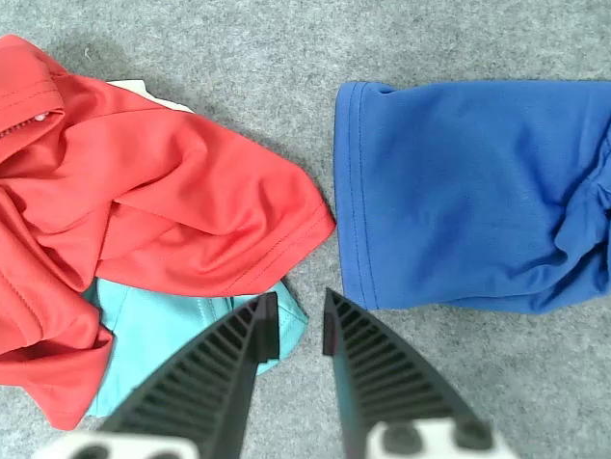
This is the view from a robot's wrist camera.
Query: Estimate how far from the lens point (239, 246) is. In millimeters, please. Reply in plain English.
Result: 261mm, roughly.
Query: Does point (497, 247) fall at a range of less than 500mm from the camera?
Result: yes
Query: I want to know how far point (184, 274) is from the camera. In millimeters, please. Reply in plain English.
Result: Somewhere near 246mm.
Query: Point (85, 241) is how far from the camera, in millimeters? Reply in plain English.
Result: 223mm, roughly.
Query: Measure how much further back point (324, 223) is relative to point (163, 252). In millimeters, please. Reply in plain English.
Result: The gap is 39mm.
